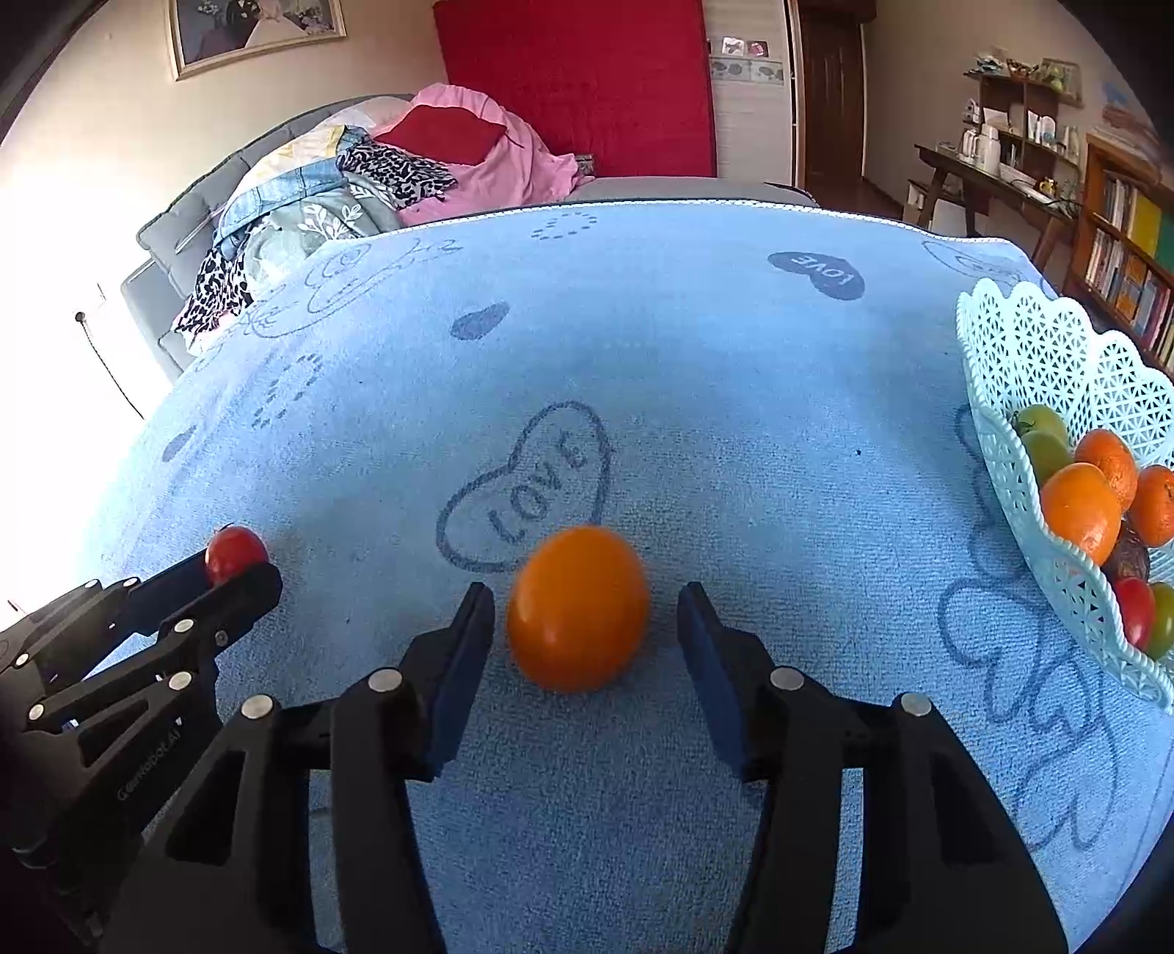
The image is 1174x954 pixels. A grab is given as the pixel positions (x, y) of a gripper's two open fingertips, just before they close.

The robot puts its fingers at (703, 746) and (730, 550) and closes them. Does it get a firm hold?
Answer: No

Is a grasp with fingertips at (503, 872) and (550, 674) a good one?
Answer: No

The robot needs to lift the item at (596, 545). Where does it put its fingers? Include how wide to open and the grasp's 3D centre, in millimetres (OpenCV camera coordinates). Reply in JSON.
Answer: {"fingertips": [[479, 666], [685, 581]], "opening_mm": 63, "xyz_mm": [0, 40, 121]}

